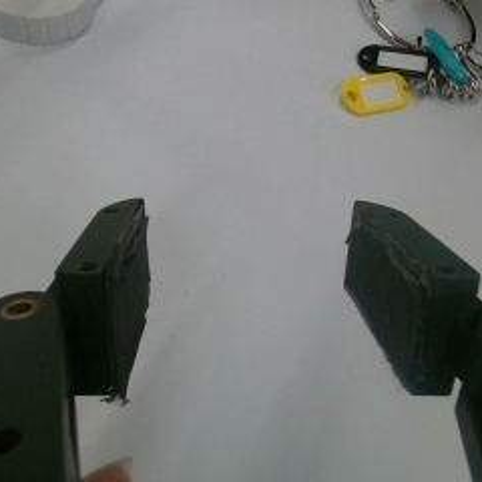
Given the yellow tag at column 376, row 93 and the white round-based post stand at column 35, row 23, the farther one from the lens is the yellow tag.
To fit around the yellow tag at column 376, row 93, the fingers should spread 2.1cm.
